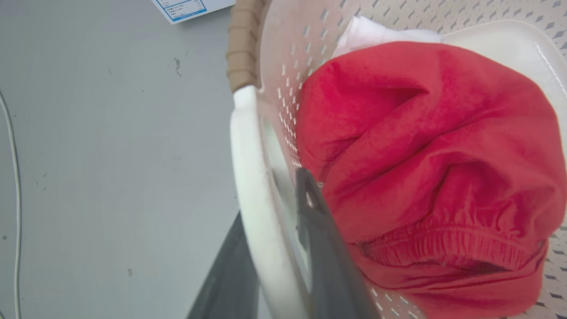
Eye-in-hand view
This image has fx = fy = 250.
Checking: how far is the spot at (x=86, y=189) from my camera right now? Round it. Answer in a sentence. From the lens, the spot at (x=86, y=189) is about 52 cm away.
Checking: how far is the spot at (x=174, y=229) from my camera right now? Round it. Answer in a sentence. From the lens, the spot at (x=174, y=229) is about 48 cm away.
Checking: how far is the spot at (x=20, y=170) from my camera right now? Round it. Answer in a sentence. From the lens, the spot at (x=20, y=170) is about 54 cm away.
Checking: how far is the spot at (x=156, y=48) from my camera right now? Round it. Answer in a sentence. From the lens, the spot at (x=156, y=48) is about 54 cm away.
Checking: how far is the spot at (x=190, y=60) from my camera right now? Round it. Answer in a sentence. From the lens, the spot at (x=190, y=60) is about 53 cm away.
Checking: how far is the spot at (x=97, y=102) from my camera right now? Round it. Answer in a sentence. From the lens, the spot at (x=97, y=102) is about 54 cm away.
